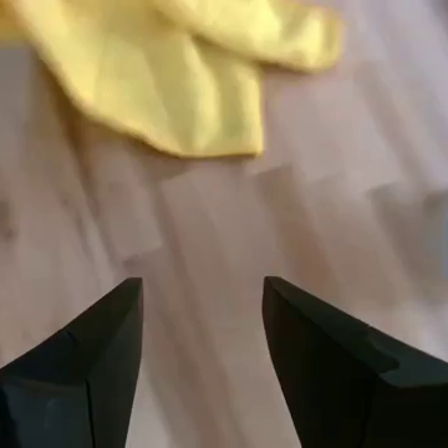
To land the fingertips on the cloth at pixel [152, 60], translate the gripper 2.5 cm to the left, 6.7 cm up and 27.9 cm forward.
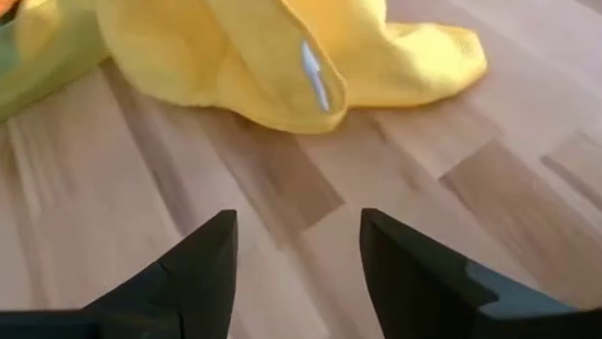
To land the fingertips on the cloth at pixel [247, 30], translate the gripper 1.9 cm to the left, 4.4 cm up and 11.4 cm forward.
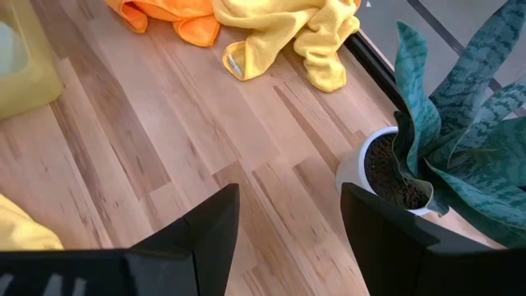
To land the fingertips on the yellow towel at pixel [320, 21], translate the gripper 6.1 cm to the right, 9.1 cm up and 30.7 cm forward.
